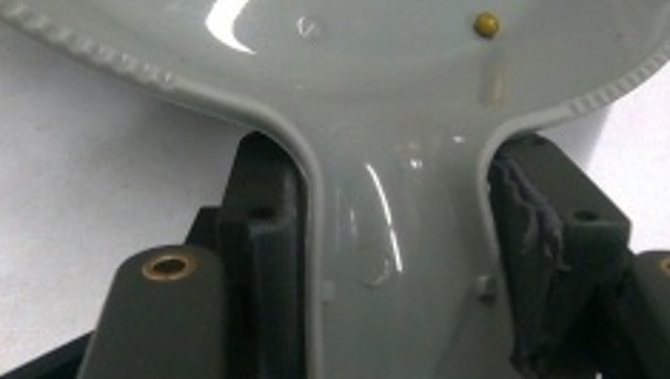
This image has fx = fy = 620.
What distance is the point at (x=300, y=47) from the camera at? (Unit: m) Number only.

0.114

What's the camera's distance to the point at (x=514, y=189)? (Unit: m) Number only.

0.086

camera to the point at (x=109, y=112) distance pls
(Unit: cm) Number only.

11.1

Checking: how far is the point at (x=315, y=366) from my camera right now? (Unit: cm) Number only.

8.1

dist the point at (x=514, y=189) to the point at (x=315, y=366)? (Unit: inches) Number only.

1.5

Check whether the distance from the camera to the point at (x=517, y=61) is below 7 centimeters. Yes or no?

no

